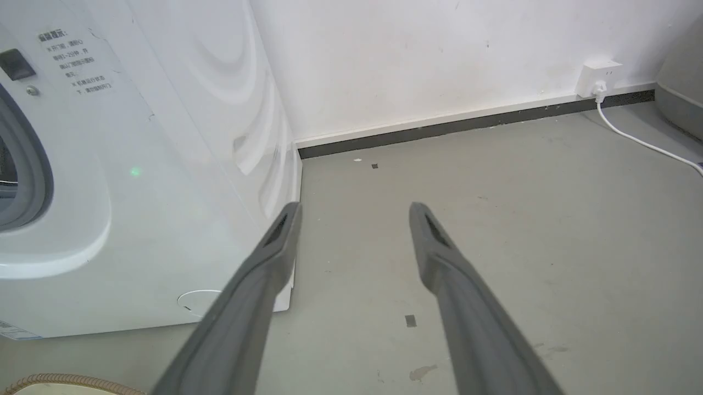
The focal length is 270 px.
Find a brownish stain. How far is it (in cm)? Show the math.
Location: (420, 373)
Edges: (410, 379), (436, 366)
Apparent span = √((436 − 410)² + (379 − 366)²) = 29 px
Real span ≈ 4.5 cm
Depth = focal length × real span ÷ apparent span = 270 × 4.5 ÷ 29 = 41.9 cm
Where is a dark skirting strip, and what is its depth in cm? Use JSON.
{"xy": [467, 123], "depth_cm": 81.0}
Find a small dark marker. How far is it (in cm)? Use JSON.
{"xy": [409, 321], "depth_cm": 47.4}
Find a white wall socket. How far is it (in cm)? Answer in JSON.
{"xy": [599, 77], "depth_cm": 71.9}
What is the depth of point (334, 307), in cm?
51.2
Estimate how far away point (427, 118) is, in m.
0.80
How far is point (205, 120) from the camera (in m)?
0.30
